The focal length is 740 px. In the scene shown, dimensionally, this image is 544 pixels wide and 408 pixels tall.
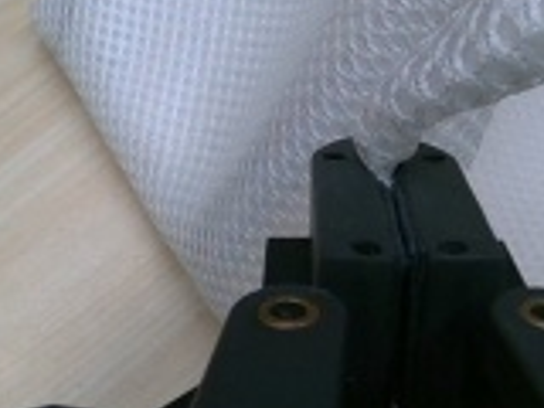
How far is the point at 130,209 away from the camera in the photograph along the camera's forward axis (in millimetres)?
210

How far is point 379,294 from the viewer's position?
8.4cm

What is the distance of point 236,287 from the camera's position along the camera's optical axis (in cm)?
17.6

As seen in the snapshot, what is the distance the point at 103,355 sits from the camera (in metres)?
0.189

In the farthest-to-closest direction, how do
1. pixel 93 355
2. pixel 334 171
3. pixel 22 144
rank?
1. pixel 22 144
2. pixel 93 355
3. pixel 334 171

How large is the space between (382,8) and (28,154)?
0.125 m

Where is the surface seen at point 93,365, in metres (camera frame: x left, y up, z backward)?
(0.044, -0.040, -0.188)

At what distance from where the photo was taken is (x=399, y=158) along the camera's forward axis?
0.116 metres

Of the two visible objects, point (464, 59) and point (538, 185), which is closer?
point (464, 59)

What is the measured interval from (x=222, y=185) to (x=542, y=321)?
0.124 m

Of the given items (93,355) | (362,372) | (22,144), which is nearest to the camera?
(362,372)

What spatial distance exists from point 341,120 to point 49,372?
0.335 feet

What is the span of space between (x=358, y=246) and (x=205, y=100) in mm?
126

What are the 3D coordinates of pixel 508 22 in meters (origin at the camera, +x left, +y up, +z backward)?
(-0.030, 0.023, -0.092)

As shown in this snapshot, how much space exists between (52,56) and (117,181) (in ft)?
0.167

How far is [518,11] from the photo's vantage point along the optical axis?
91 millimetres

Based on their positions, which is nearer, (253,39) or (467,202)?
(467,202)

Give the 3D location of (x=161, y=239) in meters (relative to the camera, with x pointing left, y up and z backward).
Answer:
(0.030, -0.010, -0.206)

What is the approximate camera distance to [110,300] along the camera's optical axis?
197 mm

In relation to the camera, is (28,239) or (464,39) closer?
(464,39)

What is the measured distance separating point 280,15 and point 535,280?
0.101 metres

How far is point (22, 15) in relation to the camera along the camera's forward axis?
0.242 meters

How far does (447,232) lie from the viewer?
0.290 feet
